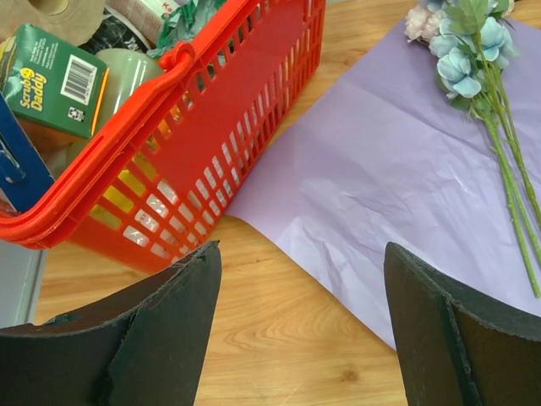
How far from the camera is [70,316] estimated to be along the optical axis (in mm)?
79

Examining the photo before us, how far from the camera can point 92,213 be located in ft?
0.816

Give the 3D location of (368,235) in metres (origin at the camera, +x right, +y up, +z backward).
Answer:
(0.109, -0.036, -0.399)

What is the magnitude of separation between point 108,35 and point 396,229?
1.274ft

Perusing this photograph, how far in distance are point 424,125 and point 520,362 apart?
0.472 m

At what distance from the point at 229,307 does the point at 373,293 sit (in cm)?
15.7

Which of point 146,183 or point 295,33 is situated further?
point 295,33

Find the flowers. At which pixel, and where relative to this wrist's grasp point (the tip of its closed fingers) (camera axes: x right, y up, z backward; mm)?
(460, 72), offset (225, 183, -288)

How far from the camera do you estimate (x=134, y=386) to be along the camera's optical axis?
7.5 centimetres

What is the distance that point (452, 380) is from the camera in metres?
0.078

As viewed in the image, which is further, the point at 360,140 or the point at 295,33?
the point at 360,140

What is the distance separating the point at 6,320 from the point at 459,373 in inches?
21.43

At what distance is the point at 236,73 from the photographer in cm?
33.6

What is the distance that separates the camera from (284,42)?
0.401 metres

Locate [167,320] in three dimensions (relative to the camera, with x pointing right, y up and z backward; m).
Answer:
(-0.025, -0.029, -0.092)

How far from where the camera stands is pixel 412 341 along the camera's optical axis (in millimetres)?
107

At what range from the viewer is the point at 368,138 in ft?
1.570

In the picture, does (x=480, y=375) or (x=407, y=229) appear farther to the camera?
(x=407, y=229)
